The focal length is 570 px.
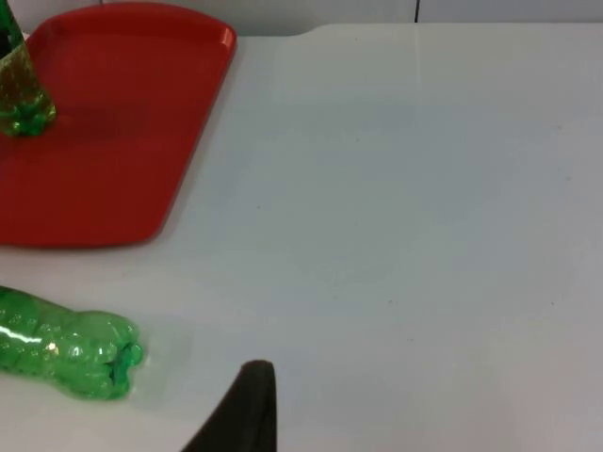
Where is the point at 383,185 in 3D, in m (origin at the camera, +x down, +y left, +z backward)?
(-0.055, -0.079, -0.543)

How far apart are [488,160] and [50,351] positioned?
1.367 ft

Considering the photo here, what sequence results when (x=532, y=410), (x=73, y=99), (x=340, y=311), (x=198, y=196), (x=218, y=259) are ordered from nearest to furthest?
(x=532, y=410), (x=340, y=311), (x=218, y=259), (x=198, y=196), (x=73, y=99)

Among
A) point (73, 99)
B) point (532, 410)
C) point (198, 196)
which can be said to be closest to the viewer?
point (532, 410)

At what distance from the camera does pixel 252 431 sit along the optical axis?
0.08 m

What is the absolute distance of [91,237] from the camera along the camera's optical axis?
510mm

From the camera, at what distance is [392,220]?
51.3 centimetres

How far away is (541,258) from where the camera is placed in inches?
18.89

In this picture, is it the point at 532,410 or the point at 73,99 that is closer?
the point at 532,410

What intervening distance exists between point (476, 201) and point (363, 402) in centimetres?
22.4

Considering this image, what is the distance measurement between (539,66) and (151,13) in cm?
46.0

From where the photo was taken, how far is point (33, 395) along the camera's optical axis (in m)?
0.42

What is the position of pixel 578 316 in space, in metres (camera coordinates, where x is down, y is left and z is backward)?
(0.057, -0.212, -0.442)

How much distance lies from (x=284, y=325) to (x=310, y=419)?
0.258 ft

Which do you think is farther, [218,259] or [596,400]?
[218,259]

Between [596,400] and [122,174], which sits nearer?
[596,400]

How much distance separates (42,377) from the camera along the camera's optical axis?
39.9cm

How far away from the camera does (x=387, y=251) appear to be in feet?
1.61

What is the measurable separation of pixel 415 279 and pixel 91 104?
40.7 cm

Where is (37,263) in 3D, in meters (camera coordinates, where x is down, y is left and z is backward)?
(0.018, 0.227, -0.499)

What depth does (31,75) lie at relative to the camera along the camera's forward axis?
0.57 m

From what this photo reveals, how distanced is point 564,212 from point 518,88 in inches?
7.11

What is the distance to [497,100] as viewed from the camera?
61.6 centimetres
